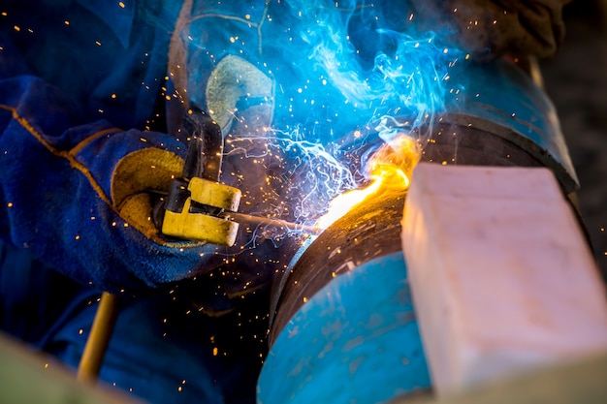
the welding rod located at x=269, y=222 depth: 739mm.
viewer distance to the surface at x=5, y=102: 797mm.
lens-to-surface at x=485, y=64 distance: 795mm.
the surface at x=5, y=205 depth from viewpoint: 772mm.
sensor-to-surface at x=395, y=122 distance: 771mm.
